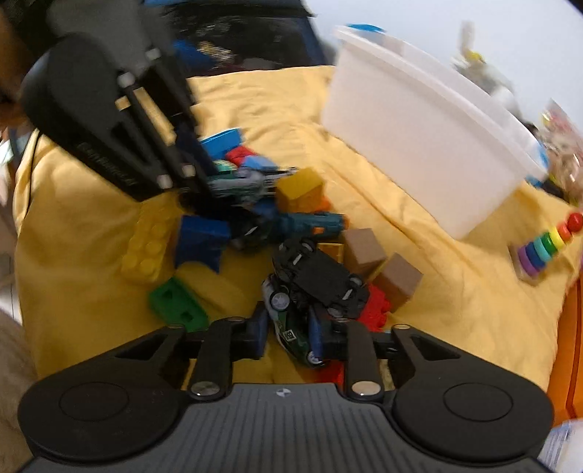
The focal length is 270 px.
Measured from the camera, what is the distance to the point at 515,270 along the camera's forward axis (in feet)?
0.90

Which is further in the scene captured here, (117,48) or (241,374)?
(241,374)

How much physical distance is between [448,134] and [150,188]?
24.6cm

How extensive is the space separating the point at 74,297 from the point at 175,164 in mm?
107

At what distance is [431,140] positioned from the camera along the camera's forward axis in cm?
23.2

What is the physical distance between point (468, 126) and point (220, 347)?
0.25 meters

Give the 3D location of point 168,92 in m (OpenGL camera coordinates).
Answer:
(-0.073, 0.087, -0.136)

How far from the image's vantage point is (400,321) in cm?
18.2

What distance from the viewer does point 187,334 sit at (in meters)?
0.09

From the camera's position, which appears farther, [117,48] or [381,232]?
[381,232]

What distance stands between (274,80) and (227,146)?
0.23 m

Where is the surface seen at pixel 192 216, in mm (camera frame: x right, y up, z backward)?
(-60, 13, -159)

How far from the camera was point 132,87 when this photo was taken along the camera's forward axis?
98 millimetres

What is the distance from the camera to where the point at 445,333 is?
18.4 cm

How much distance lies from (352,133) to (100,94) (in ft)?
0.91

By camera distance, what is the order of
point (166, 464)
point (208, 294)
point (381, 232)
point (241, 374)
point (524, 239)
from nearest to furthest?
point (166, 464)
point (241, 374)
point (208, 294)
point (381, 232)
point (524, 239)

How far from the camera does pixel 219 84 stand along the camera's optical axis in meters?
0.34

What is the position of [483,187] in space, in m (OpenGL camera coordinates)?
(0.184, 0.049, -0.213)

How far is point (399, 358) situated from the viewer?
2.97 inches

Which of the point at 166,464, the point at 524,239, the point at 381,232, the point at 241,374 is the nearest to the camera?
the point at 166,464

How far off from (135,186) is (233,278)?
89mm

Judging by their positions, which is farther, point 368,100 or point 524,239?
point 524,239

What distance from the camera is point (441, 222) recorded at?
0.27 m
